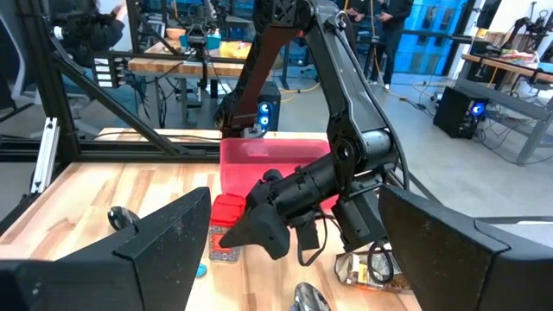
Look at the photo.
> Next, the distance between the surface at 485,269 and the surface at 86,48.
About 1844mm.
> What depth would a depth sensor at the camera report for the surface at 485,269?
About 66mm.
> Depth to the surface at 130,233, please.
About 69mm.
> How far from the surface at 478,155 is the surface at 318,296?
About 3127mm.
